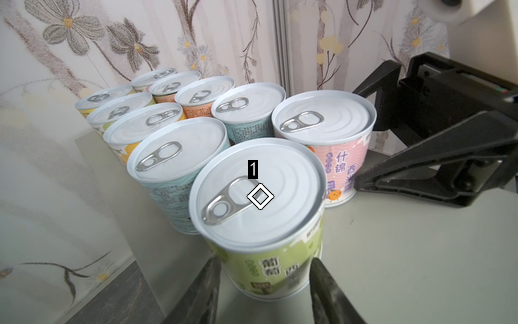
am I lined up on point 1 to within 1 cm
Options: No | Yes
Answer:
No
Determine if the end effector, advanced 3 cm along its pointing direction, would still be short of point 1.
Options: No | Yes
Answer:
No
